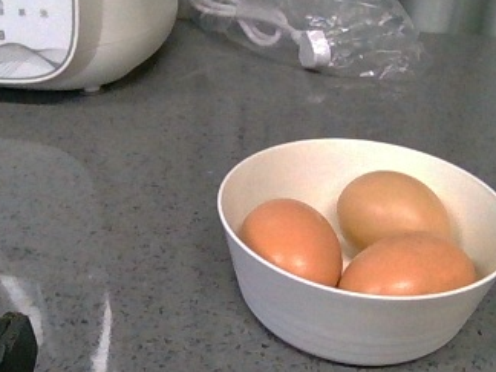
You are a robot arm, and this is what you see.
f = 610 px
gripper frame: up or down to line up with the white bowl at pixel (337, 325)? It's down in the gripper's frame.
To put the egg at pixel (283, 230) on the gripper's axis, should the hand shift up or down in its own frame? The gripper should go down.
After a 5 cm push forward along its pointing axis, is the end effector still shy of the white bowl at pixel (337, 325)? yes
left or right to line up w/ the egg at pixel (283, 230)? Right!
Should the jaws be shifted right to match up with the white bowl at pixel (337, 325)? yes
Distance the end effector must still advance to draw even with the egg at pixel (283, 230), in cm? About 12.8 cm along the axis.
